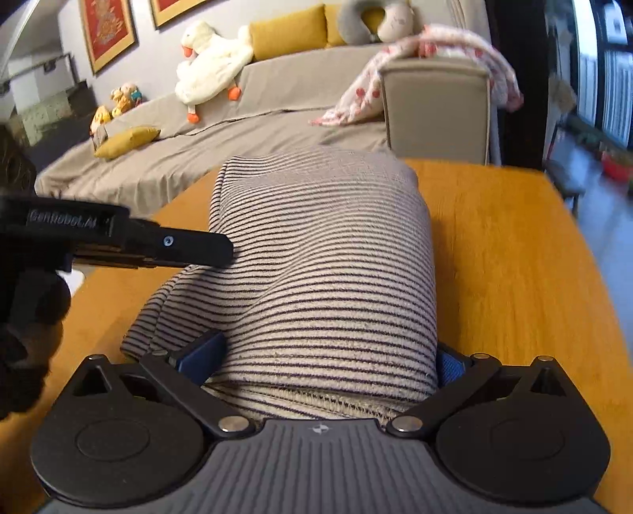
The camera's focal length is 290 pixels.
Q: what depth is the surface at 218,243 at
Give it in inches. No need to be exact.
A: The depth is 6 inches.
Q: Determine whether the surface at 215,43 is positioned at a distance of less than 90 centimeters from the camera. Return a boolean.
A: false
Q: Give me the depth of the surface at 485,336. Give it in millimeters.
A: Maybe 159 millimeters.
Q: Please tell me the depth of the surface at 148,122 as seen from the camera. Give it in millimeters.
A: Around 1490 millimeters.
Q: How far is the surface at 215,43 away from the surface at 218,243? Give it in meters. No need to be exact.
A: Somewhere around 1.71 meters.
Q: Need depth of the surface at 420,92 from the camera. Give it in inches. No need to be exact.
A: 20 inches, roughly.
